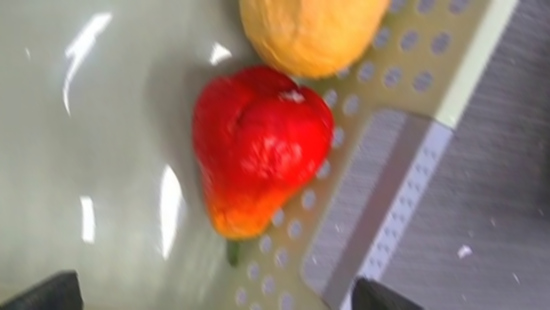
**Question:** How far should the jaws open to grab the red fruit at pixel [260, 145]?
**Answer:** Around 0.055 m across.

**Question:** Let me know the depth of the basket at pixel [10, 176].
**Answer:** I'd say 0.205 m.

